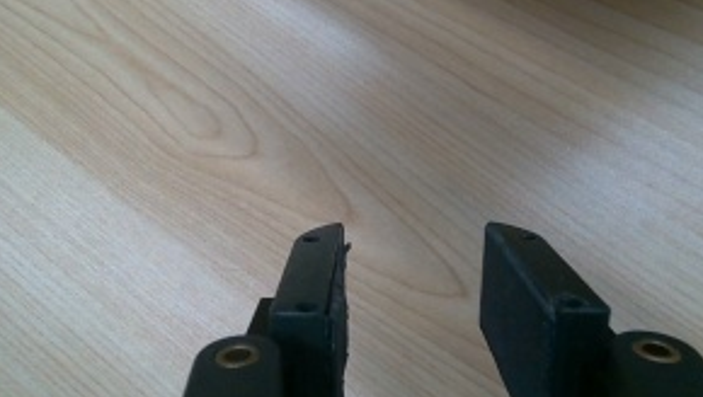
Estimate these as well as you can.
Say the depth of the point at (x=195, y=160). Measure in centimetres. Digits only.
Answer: 17
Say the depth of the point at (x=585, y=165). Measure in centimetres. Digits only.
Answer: 15
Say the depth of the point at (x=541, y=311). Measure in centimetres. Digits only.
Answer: 7
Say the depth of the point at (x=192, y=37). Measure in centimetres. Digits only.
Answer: 18
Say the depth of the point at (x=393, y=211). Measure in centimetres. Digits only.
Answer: 16
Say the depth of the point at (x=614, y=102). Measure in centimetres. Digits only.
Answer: 16
